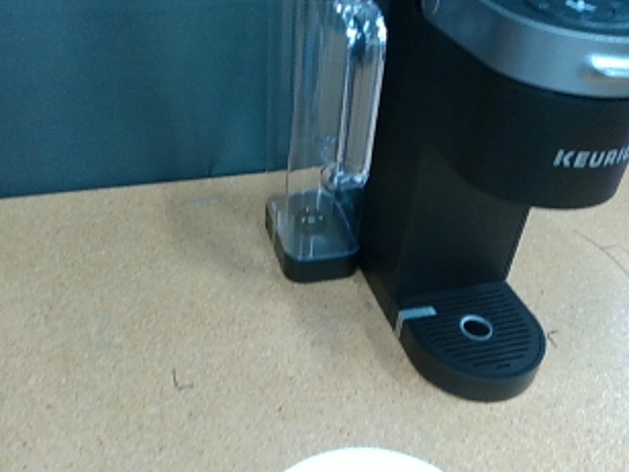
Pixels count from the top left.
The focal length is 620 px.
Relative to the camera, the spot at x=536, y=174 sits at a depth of 38.7cm.
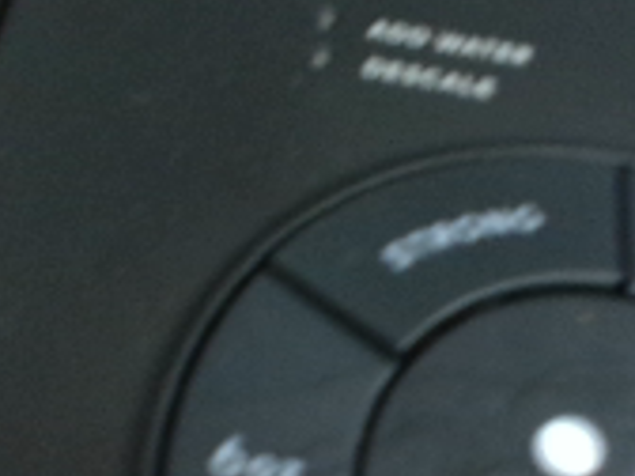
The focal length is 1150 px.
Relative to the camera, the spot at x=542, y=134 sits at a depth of 10.1cm.
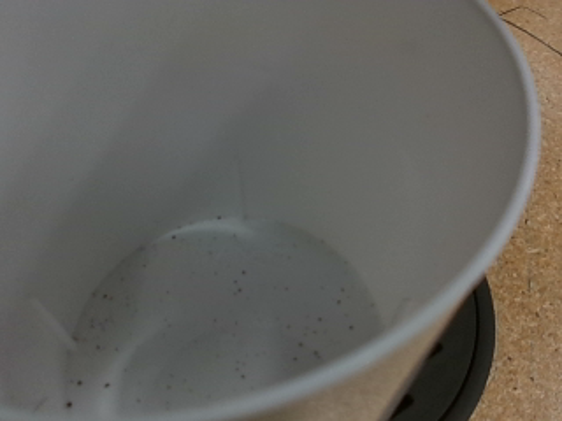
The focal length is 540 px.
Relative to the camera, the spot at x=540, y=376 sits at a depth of 17.5cm.
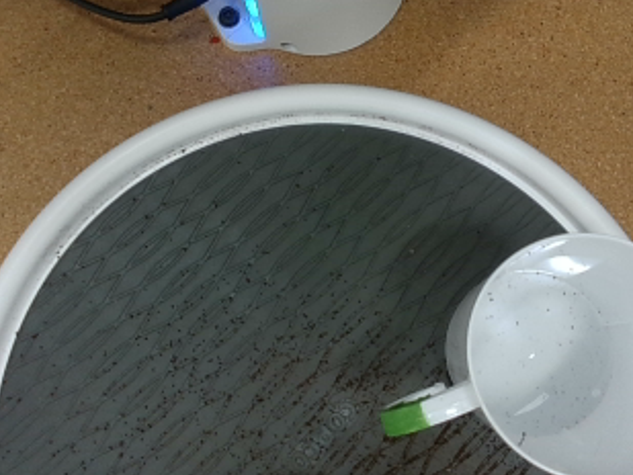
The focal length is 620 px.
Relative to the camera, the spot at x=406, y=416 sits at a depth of 19.2cm.
